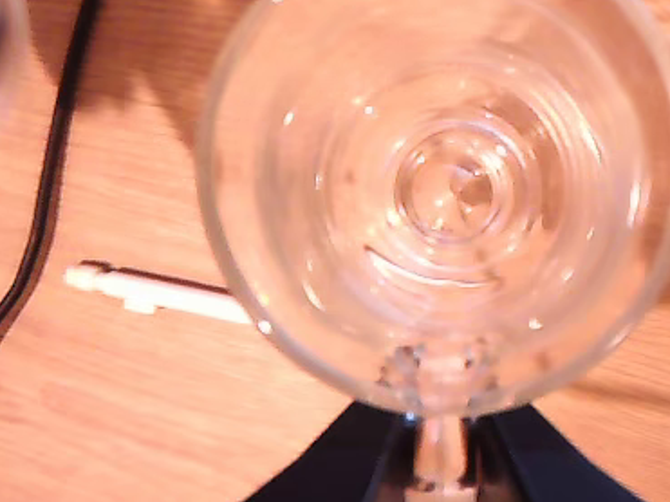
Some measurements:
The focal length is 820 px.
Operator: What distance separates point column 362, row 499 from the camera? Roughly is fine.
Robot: about 9 cm
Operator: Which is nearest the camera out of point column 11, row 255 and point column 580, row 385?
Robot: point column 580, row 385
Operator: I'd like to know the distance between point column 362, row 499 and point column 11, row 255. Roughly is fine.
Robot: about 24 cm
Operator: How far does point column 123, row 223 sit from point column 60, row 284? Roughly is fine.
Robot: about 3 cm
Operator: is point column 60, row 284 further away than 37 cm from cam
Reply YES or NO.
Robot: NO
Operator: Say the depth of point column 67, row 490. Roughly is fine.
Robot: about 30 cm
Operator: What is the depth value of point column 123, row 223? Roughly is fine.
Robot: about 28 cm
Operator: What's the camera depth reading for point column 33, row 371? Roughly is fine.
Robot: about 30 cm
